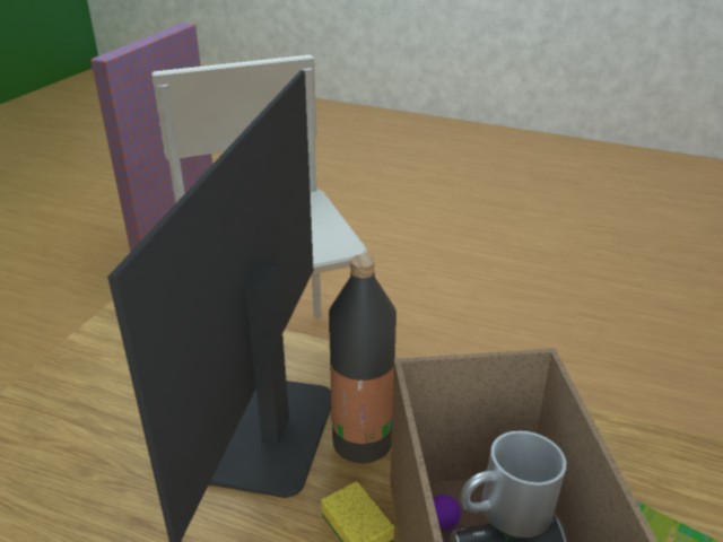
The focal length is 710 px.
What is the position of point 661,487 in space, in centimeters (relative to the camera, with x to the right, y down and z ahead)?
(40.9, 29.5, 96.4)

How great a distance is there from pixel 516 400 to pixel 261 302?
34.7 centimetres

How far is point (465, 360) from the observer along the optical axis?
33.66 inches

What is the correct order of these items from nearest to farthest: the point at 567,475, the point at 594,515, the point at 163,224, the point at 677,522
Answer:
the point at 163,224
the point at 594,515
the point at 567,475
the point at 677,522

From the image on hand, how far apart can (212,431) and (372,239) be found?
6.445ft

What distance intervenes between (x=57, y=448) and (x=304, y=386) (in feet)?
1.22

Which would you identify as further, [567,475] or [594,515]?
[567,475]

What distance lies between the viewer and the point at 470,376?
0.87 m

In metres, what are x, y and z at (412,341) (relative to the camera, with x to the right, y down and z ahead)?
(0.161, 0.222, 2.217)

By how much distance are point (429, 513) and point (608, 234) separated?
2.34 m

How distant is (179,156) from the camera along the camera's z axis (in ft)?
6.17

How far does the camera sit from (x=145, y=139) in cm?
223.2

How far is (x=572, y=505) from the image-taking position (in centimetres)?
82.2

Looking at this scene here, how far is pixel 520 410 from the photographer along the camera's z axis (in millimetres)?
910

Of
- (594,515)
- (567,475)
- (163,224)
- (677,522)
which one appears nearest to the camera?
(163,224)

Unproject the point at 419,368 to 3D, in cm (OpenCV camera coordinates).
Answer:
(7.0, 11.8, 85.4)

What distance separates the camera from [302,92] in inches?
40.56

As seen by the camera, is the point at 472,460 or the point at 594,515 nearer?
the point at 594,515

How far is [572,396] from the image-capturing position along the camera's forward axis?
2.633 feet

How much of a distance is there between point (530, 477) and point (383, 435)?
236mm

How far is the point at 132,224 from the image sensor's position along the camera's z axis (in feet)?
7.50

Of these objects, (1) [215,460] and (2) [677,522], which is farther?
(2) [677,522]

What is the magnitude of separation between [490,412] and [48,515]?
1.947 feet
